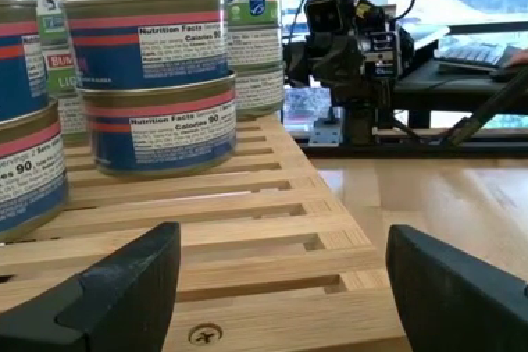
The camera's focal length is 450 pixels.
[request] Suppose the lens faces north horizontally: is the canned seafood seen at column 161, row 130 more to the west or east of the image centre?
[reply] west
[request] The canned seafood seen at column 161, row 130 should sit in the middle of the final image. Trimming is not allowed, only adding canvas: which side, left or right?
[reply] left
